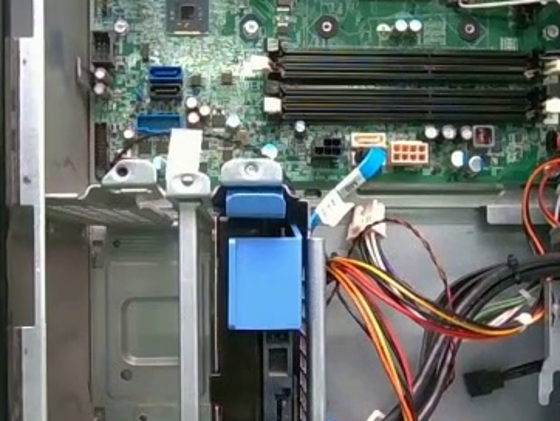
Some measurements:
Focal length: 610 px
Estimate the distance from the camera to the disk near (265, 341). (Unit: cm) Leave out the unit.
17.6
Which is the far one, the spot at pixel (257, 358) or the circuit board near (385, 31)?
circuit board near (385, 31)
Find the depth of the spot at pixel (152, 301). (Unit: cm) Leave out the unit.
32.2
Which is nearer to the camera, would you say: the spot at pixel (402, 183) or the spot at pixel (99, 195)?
spot at pixel (99, 195)
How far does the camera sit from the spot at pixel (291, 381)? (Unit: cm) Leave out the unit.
17.6
